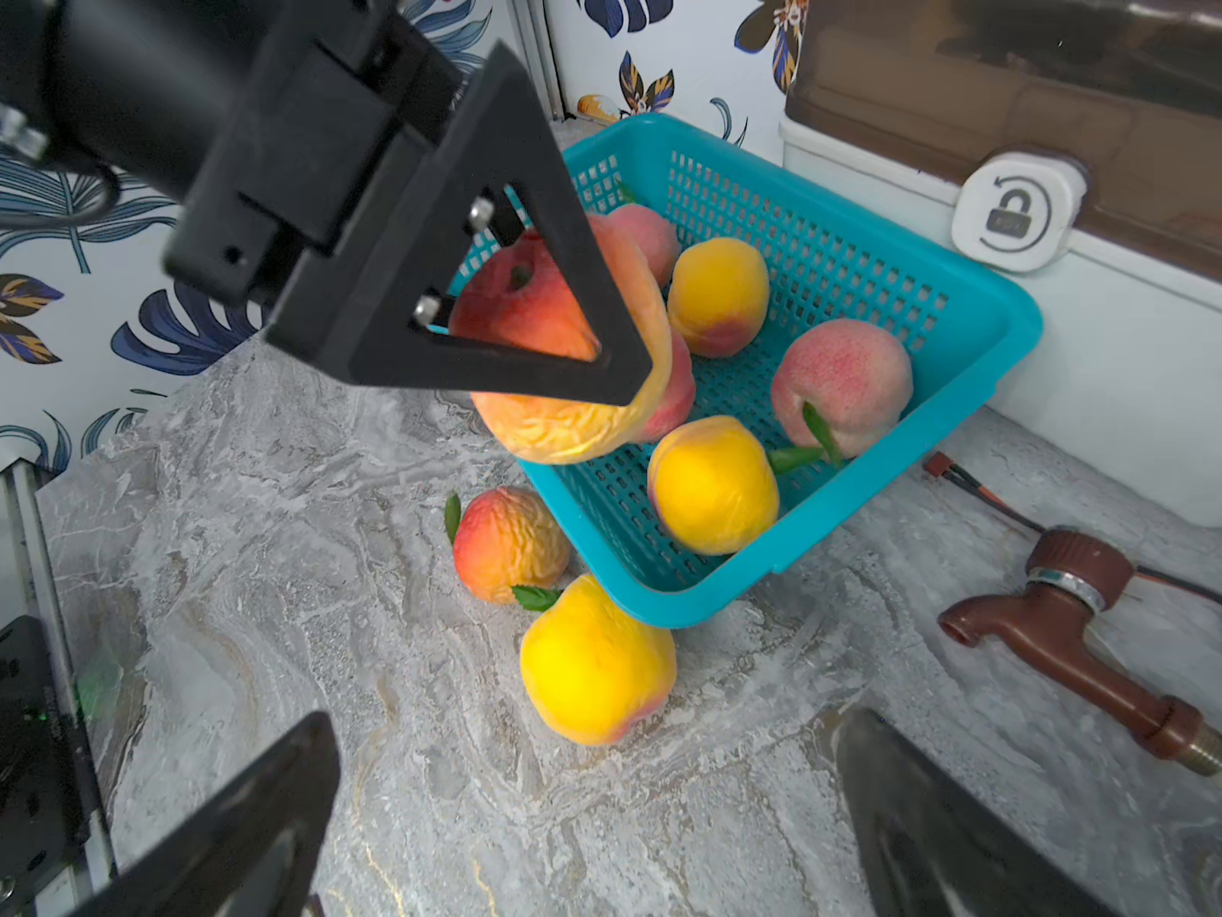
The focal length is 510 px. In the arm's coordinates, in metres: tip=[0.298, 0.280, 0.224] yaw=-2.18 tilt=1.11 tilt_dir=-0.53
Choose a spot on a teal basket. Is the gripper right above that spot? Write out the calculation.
Teal basket: at (876, 264)
Where the gripper would land: (662, 818)
Error right in the image: about 0.158 m
Error up in the image: about 0.261 m
Image right, in the arm's axes = (cos(yaw), sin(yaw)) = (cos(-2.18), sin(-2.18)) = (-0.572, -0.820)
Image up, in the arm's axes = (-sin(yaw), cos(yaw)) = (0.820, -0.572)
Move = error right * image right + error up * image up = 0.158 * (-0.572, -0.820) + 0.261 * (0.820, -0.572) = (0.124, -0.279) m
Target = tip + move = (0.298, 0.280) + (0.124, -0.279) = (0.422, 0.001) m
Distance to move = sqrt(0.124^2 + (-0.279)^2) = 0.305 m
Lined up (within 0.02 m)? 0.305 >= 0.02, so no
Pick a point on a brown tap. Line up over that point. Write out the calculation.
Brown tap: at (1074, 635)
Where the gripper would land: (662, 818)
Error right in the image: about 0.209 m
Error up in the image: about 0.068 m
Image right, in the arm's axes = (cos(yaw), sin(yaw)) = (cos(-2.18), sin(-2.18)) = (-0.572, -0.820)
Image up, in the arm's axes = (-sin(yaw), cos(yaw)) = (0.820, -0.572)
Move = error right * image right + error up * image up = 0.209 * (-0.572, -0.820) + 0.068 * (0.820, -0.572) = (-0.064, -0.210) m
Target = tip + move = (0.298, 0.280) + (-0.064, -0.210) = (0.234, 0.070) m
Distance to move = sqrt((-0.064)^2 + (-0.210)^2) = 0.220 m
Already lined up (within 0.02 m)? 0.220 >= 0.02, so no
